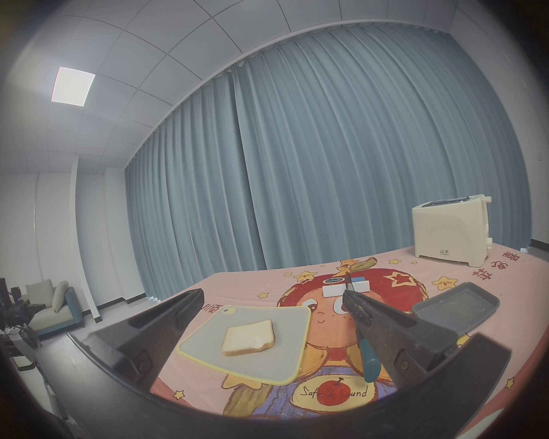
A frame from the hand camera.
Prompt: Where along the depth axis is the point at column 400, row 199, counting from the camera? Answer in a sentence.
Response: The depth is 82.8 centimetres.

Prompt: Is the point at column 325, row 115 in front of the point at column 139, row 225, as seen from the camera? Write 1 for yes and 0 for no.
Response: 1

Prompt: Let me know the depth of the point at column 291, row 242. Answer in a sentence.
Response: The point at column 291, row 242 sits about 111.2 centimetres away.

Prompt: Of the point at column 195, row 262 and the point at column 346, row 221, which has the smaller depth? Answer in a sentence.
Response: The point at column 346, row 221 is closer.

